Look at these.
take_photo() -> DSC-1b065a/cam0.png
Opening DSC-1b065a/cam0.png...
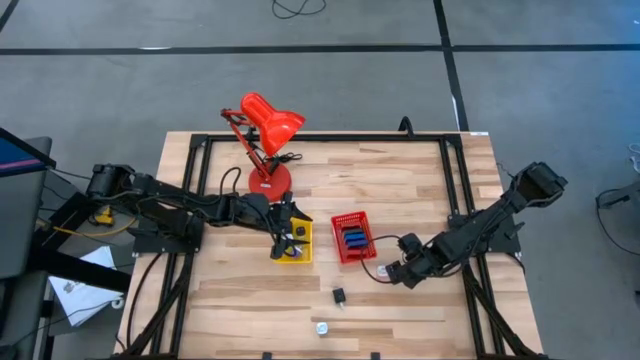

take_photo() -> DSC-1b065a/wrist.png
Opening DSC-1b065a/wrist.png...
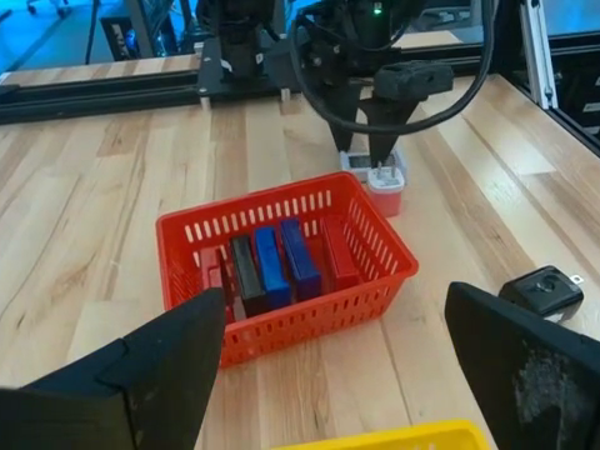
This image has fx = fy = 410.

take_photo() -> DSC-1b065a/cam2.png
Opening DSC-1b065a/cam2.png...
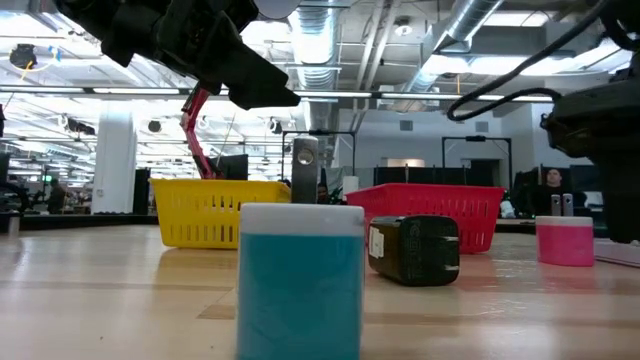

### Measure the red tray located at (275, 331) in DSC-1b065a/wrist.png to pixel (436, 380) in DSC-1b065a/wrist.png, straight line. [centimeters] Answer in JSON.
{"result_cm": 10.6}

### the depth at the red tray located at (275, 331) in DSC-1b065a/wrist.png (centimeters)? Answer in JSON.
{"result_cm": 24.6}

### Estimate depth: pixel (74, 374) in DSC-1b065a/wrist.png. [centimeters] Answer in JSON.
{"result_cm": 6.0}

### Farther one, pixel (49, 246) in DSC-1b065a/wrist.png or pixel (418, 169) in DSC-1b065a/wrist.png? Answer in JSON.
{"result": "pixel (418, 169) in DSC-1b065a/wrist.png"}

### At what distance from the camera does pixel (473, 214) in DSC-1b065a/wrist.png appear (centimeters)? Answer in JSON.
{"result_cm": 36.3}

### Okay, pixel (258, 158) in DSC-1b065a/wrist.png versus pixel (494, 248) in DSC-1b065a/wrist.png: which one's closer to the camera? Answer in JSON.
{"result": "pixel (494, 248) in DSC-1b065a/wrist.png"}

